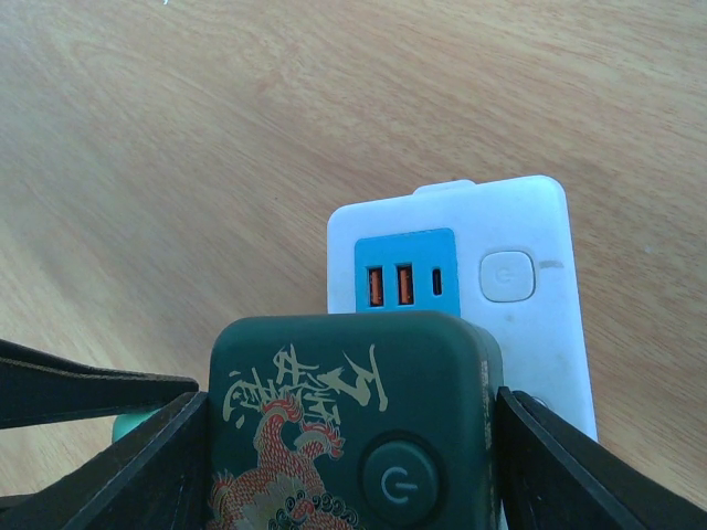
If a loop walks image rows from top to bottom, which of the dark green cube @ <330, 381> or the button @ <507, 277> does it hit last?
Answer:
the dark green cube
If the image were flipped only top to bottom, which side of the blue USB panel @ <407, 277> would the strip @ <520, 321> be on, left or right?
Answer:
right
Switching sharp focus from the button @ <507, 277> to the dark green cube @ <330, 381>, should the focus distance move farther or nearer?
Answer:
nearer
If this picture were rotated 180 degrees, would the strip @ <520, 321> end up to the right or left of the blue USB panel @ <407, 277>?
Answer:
left
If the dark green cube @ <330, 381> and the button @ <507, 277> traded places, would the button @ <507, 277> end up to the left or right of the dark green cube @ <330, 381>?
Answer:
left
